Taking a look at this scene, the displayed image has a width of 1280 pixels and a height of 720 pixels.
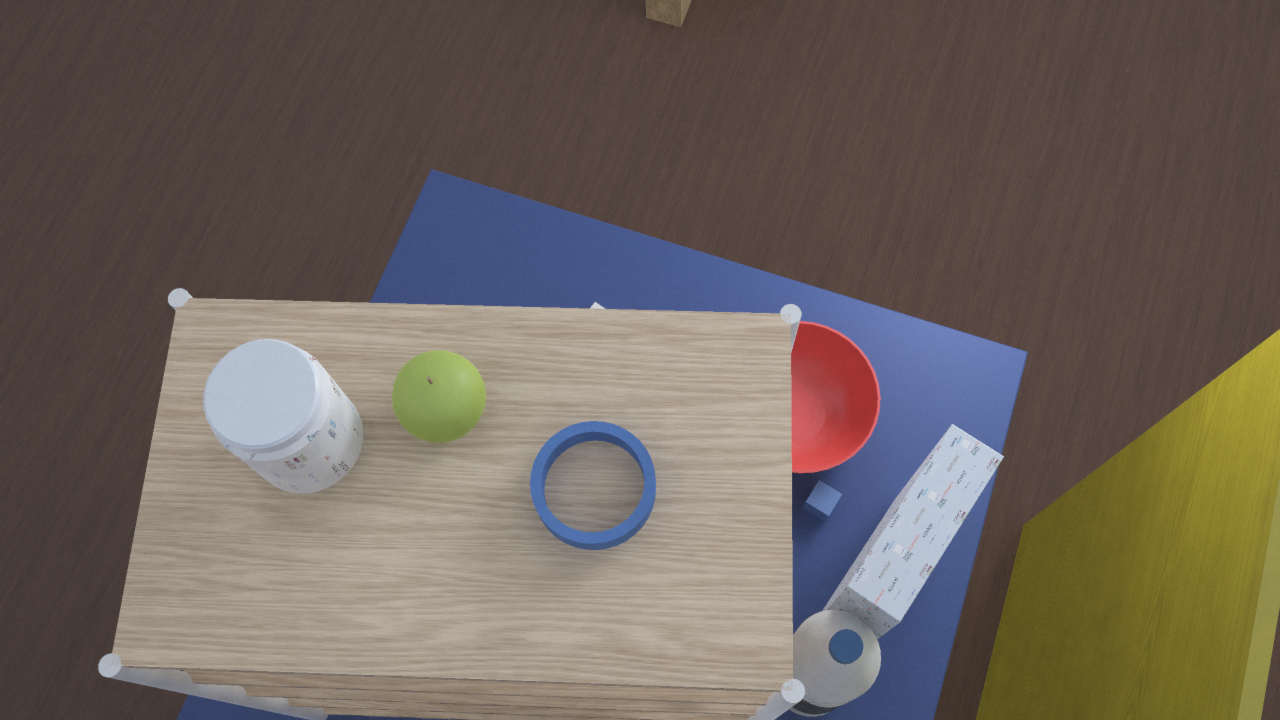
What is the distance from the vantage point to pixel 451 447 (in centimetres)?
90.9

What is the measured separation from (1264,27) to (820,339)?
171.2 centimetres

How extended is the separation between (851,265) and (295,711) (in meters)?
1.492

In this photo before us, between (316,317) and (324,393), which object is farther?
(316,317)

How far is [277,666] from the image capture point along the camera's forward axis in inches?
33.70

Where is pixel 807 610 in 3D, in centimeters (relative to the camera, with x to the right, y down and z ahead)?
(19.8, 29.7, 140.7)

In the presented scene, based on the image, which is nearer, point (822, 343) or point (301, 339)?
point (301, 339)

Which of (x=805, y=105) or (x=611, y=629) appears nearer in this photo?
(x=611, y=629)

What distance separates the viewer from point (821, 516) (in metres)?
1.433

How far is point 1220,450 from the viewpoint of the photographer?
1338 millimetres

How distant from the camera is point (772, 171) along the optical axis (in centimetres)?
247.1

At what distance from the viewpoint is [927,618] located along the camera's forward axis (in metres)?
1.401

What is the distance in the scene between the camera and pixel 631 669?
849 mm

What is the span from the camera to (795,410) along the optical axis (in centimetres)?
148.9

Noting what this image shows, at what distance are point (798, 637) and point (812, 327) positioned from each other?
0.436m

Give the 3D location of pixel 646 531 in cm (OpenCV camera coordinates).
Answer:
(0.5, 12.8, 88.3)

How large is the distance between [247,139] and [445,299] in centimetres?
119.6
